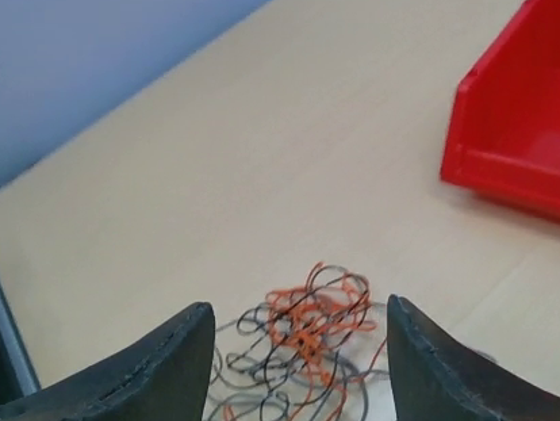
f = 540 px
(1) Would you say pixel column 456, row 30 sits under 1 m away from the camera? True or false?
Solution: True
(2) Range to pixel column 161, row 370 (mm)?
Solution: 99
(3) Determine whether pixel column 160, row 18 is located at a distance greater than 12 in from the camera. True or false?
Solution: True
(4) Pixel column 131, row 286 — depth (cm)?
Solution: 45.5
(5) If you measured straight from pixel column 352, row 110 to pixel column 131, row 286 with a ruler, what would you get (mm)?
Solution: 255
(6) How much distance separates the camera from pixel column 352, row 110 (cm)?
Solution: 50.9
